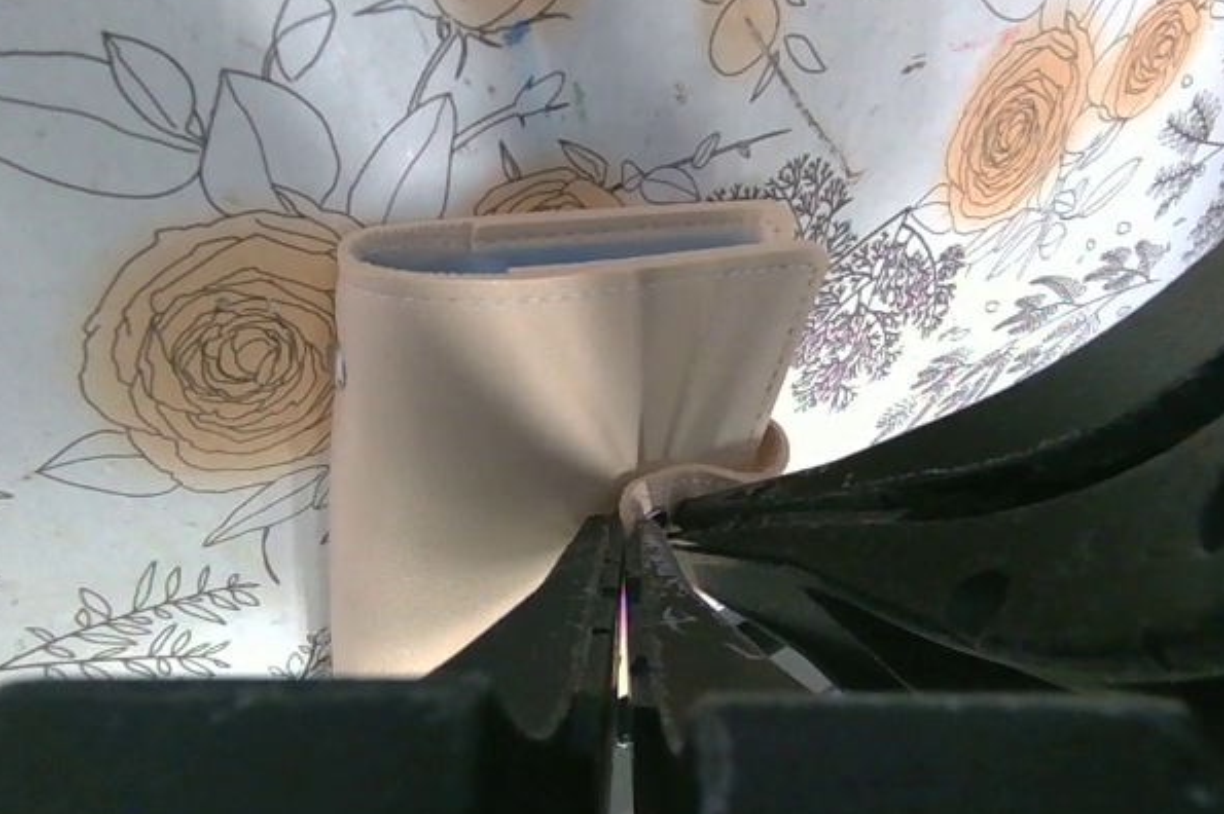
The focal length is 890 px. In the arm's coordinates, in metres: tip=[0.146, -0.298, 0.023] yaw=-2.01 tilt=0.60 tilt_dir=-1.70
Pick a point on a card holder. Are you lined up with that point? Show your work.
Card holder: pixel (570, 342)
Going straight down, the gripper lands at: (569, 477)
Error right in the picture ~ -0.009 m
Error up in the picture ~ 0.042 m
Picture right, in the arm's axes = (cos(yaw), sin(yaw)) = (cos(-2.01), sin(-2.01)) = (-0.425, -0.905)
Picture up, in the arm's axes = (-sin(yaw), cos(yaw)) = (0.905, -0.425)
Move = error right * picture right + error up * picture up = -0.009 * (-0.425, -0.905) + 0.042 * (0.905, -0.425) = (0.042, -0.010) m
New position = tip + move = (0.146, -0.298) + (0.042, -0.010) = (0.188, -0.308) m
Length of the move = sqrt(0.042**2 + (-0.010)**2) = 0.043 m
Lined up (within 0.02 m)? 0.043 >= 0.02, so no
